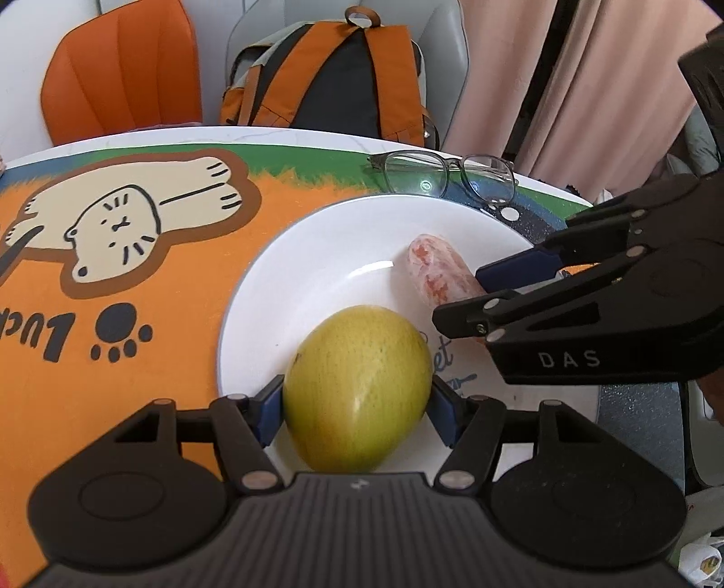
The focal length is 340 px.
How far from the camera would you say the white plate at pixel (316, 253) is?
~7.5 in

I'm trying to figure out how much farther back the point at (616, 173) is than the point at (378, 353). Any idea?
~45.1 in

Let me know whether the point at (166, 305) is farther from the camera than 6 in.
Yes

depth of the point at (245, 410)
~4.1 in

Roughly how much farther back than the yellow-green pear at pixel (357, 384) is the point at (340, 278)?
~3.5 in

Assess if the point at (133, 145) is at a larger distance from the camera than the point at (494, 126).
No

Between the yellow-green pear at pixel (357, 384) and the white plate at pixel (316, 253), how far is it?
~4.0 in

